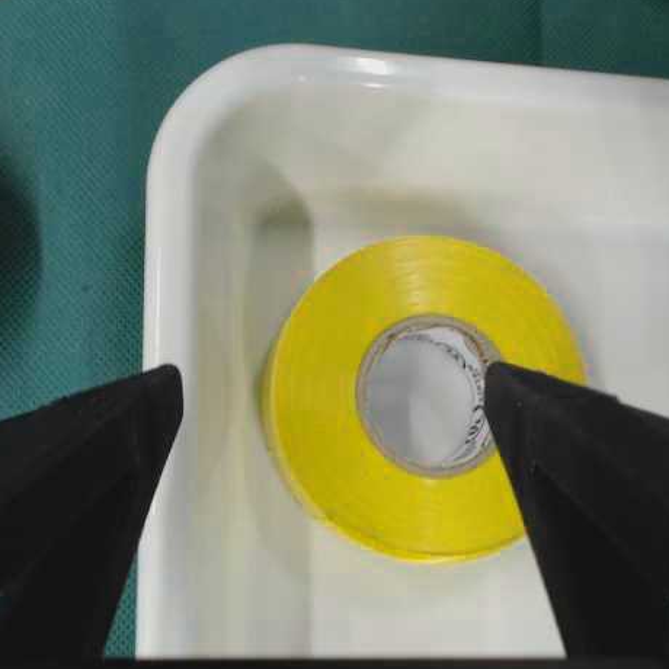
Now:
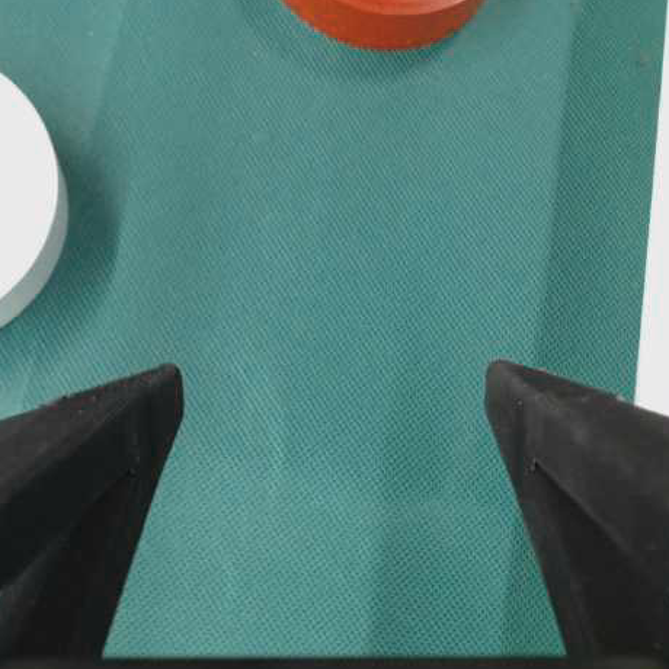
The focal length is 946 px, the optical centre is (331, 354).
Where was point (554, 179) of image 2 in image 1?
hidden
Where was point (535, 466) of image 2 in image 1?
on the gripper
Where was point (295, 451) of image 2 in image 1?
out of view
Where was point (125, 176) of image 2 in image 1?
out of view
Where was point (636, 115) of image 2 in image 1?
hidden
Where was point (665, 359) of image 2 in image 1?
out of view
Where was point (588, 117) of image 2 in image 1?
hidden
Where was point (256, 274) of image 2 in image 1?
out of view
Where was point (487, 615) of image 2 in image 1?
out of view
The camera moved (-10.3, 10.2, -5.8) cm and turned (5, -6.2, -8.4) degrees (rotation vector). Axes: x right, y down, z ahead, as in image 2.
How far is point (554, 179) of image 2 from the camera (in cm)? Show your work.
In image 1: hidden, so can't triangulate
Estimated depth ≈ 27.2 cm
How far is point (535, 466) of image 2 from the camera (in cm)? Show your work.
In image 1: it moves with the camera, so can't triangulate
Estimated depth ≈ 13.3 cm
